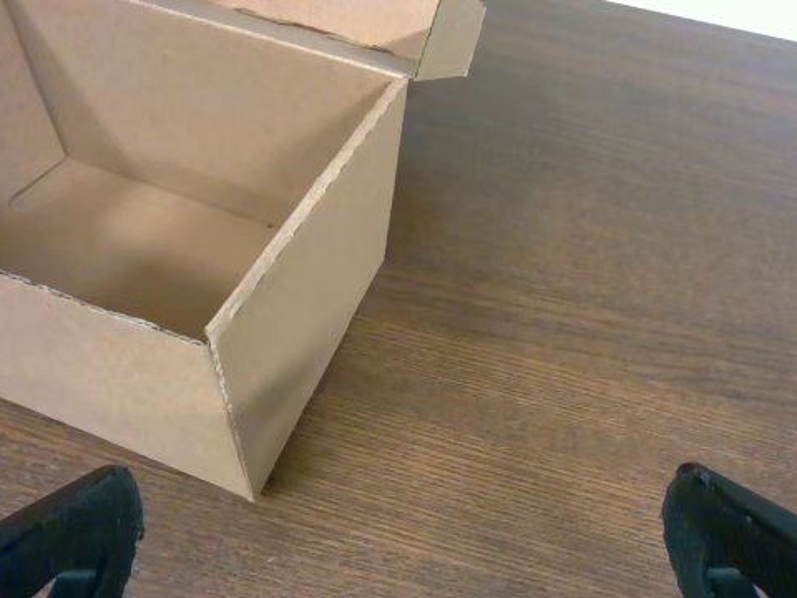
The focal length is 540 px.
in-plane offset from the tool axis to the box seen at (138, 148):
left by 0.14 meters, up by 0.02 meters
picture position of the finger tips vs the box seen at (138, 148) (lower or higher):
lower
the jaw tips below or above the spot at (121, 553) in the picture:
above
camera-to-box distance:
0.27 meters
